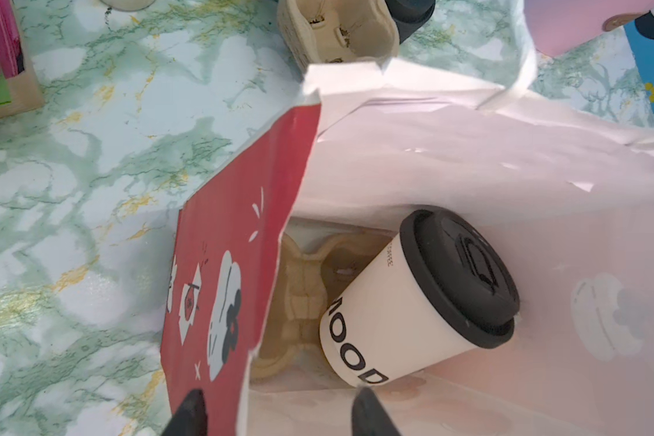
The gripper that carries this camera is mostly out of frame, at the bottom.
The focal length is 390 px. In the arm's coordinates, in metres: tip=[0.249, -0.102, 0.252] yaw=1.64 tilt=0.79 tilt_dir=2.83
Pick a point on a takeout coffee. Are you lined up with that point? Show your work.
Takeout coffee: at (409, 305)
Spot straight below the gripper: (168, 326)
Offset right in the image ~ 0.123 m
Offset up in the image ~ 0.017 m
Image right, in the arm's axes = (cos(yaw), sin(yaw)) = (cos(1.64), sin(1.64)) = (-0.069, 0.998)
Image up, in the arm's axes = (-sin(yaw), cos(yaw)) = (-0.998, -0.069)
Move = offset right * image right + offset up * image up = 0.123 * (-0.069, 0.998) + 0.017 * (-0.998, -0.069) = (-0.025, 0.122) m
Goal = tip + move = (0.249, -0.102) + (-0.025, 0.122) = (0.224, 0.020) m
Distance to move = sqrt((-0.025)**2 + 0.122**2) = 0.125 m
Lined up (within 0.02 m)? 0.125 >= 0.02, so no
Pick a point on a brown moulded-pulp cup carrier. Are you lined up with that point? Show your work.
Brown moulded-pulp cup carrier: at (290, 305)
Spot straight below the gripper: (168, 326)
Offset right in the image ~ 0.090 m
Offset up in the image ~ 0.014 m
Image right, in the arm's axes = (cos(yaw), sin(yaw)) = (cos(1.64), sin(1.64)) = (-0.069, 0.998)
Image up, in the arm's axes = (-sin(yaw), cos(yaw)) = (-0.998, -0.069)
Move = offset right * image right + offset up * image up = 0.090 * (-0.069, 0.998) + 0.014 * (-0.998, -0.069) = (-0.020, 0.089) m
Goal = tip + move = (0.249, -0.102) + (-0.020, 0.089) = (0.229, -0.013) m
Distance to move = sqrt((-0.020)**2 + 0.089**2) = 0.091 m
Lined up (within 0.02 m)? 0.091 >= 0.02, so no
